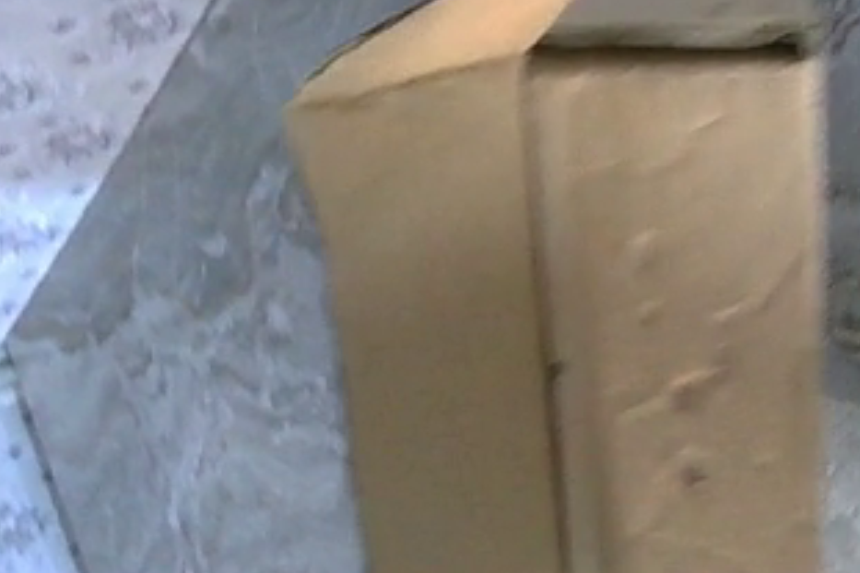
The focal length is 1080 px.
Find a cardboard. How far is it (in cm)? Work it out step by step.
Position in the image: (562, 164)
Opposite edges: (344, 375), (819, 375)
Apparent size = 819 - 344 = 475 px
Real size ~ 6.9 cm
Distance from the camera = focal length * real size / apparent size = 1080 * 6.9 / 475 = 15.7 cm
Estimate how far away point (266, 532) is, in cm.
63.0
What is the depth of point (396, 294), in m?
0.149
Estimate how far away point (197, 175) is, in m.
0.641
